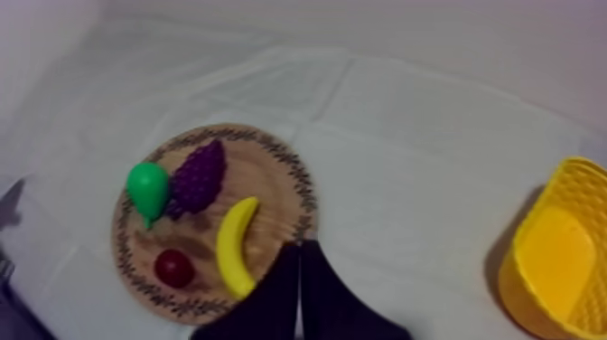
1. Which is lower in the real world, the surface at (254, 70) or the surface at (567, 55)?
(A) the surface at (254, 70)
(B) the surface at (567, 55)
A
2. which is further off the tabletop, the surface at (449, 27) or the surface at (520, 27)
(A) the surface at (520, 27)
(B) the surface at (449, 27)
A
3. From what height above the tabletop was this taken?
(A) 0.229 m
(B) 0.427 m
B
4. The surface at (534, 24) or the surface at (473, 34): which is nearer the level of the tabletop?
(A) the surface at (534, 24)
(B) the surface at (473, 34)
B
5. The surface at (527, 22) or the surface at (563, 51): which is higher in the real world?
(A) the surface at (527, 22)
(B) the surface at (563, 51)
A
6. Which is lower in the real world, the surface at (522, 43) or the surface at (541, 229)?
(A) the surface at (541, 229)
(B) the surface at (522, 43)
A
